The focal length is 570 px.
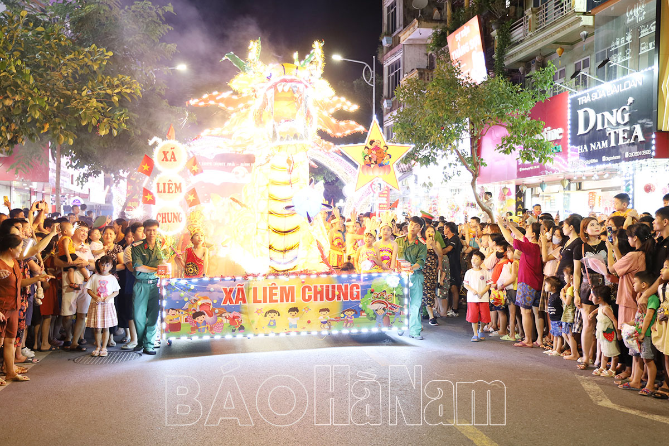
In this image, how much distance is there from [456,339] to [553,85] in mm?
12397

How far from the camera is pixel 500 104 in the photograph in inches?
570

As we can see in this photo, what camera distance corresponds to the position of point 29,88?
7.84m

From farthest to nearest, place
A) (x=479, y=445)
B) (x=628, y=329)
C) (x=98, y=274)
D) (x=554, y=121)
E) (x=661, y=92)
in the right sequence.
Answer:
1. (x=554, y=121)
2. (x=661, y=92)
3. (x=98, y=274)
4. (x=628, y=329)
5. (x=479, y=445)

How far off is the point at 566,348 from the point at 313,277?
3.61 metres

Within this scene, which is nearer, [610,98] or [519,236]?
[519,236]

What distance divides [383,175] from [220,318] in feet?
12.2

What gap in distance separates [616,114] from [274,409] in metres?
12.2

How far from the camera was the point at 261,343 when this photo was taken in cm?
837

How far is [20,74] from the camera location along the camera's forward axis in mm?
7516

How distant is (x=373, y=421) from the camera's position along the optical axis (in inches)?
199

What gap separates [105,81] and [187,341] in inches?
162

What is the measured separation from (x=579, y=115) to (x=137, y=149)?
13.4 metres

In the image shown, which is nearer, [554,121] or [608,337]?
[608,337]

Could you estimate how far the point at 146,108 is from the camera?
18984mm

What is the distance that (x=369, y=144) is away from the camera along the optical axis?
9641 mm

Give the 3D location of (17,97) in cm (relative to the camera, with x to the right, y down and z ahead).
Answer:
(-425, -168, 768)

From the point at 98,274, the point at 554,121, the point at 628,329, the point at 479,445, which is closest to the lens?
the point at 479,445

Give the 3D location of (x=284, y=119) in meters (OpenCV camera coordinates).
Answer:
(-0.79, -1.62, 8.98)

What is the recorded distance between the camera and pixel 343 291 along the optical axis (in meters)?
8.20

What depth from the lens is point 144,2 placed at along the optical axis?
18203 mm

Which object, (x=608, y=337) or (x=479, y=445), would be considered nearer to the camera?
(x=479, y=445)

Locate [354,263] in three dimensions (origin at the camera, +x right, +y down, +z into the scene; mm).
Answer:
(349, 714, 10117)
